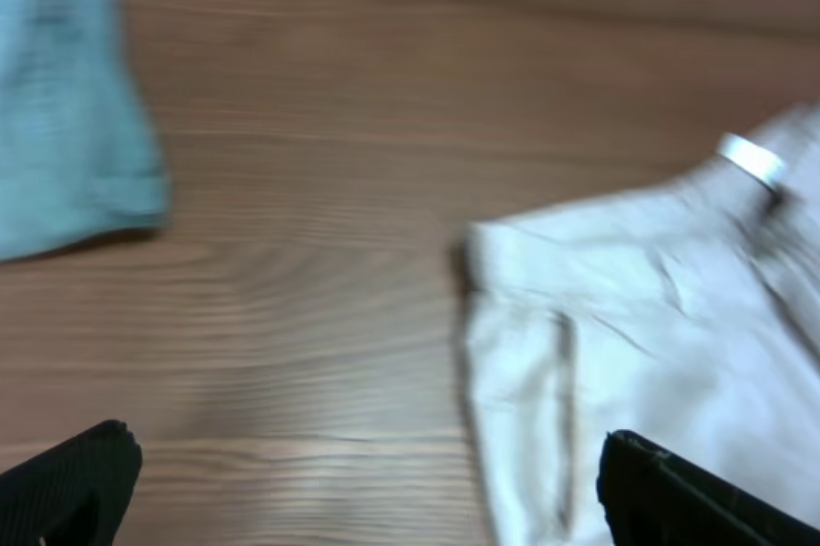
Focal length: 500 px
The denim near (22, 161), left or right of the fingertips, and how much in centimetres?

I'd say 20.4 centimetres left.

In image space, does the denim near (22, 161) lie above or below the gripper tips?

In the image, the denim near (22, 161) is above the gripper tips.

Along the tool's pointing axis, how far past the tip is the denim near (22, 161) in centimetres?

I'd say 21.5 centimetres.

